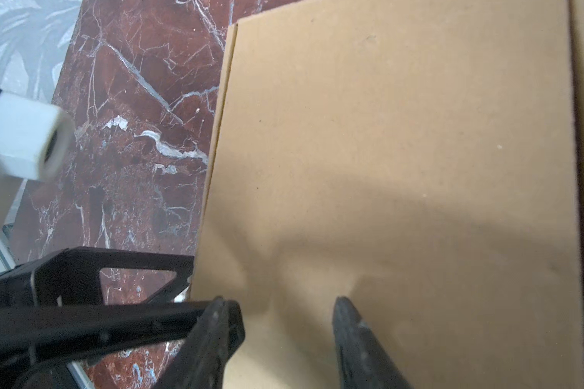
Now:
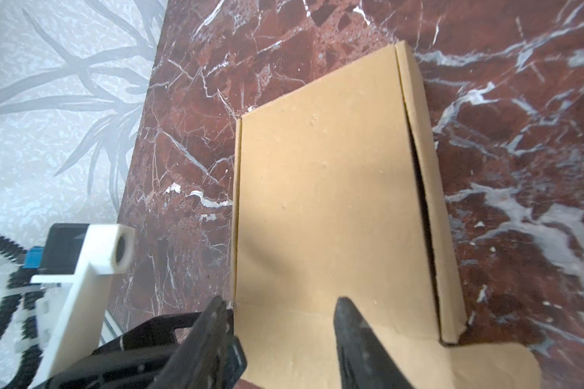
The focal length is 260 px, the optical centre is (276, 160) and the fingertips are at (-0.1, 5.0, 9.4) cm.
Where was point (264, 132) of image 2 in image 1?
[274, 50]
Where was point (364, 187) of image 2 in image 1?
[458, 167]
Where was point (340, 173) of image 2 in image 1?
[411, 136]
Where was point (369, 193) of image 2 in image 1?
[469, 180]
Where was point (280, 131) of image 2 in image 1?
[303, 52]
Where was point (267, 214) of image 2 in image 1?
[262, 179]
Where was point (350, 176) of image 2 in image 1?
[432, 144]
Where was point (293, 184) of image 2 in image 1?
[316, 140]
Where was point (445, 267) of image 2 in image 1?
out of view
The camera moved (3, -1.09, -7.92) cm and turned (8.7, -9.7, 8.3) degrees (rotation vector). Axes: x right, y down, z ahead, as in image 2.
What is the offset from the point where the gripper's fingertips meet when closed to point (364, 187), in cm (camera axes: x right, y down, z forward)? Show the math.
Match in image 1: (458, 167)
Lens distortion: small
Without the rotation = (458, 167) rotated by (-8.7, 9.7, -8.3) degrees = (537, 177)
Parallax in x = 537 - 364 = 173 px
Pixels from centre = 537 - 276 = 261 px
Depth = (focal length × move right - pixels from centre × move ahead) / parallax = (260 × 3 - 261 × (-7.92)) / 173 = (780 - (-2067.12)) / 173 = 2847.12 / 173 = 16.5 cm
Right of the camera = (x - centre x) × depth / focal length = (364 - 276) × 16.5 / 260 = 5.6 cm
Down from the camera = (y - centre y) × depth / focal length = (187 - 160) × 16.5 / 260 = 1.7 cm
From the fingertips = (right, down, depth) - fingertips = (5.6, 1.7, 16.5) - (-0.1, 5.0, 9.4) = (5.7, -3.3, 7.1) cm
Between the fingers? no
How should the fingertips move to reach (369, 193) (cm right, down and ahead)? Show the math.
Match in image 1: (469, 180)
Lens distortion: small
Without the rotation = (469, 180) rotated by (-8.7, 9.7, -8.3) degrees = (556, 190)
Parallax in x = 556 - 369 = 187 px
Pixels from centre = 556 - 276 = 280 px
Depth = (focal length × move right - pixels from centre × move ahead) / parallax = (260 × 3 - 280 × (-7.92)) / 187 = (780 - (-2217.6)) / 187 = 2997.6 / 187 = 16.0 cm
Right of the camera = (x - centre x) × depth / focal length = (369 - 276) × 16.0 / 260 = 5.7 cm
Down from the camera = (y - centre y) × depth / focal length = (193 - 160) × 16.0 / 260 = 2.0 cm
From the fingertips = (right, down, depth) - fingertips = (5.7, 2.0, 16.0) - (-0.1, 5.0, 9.4) = (5.8, -3.0, 6.6) cm
Between the fingers? no
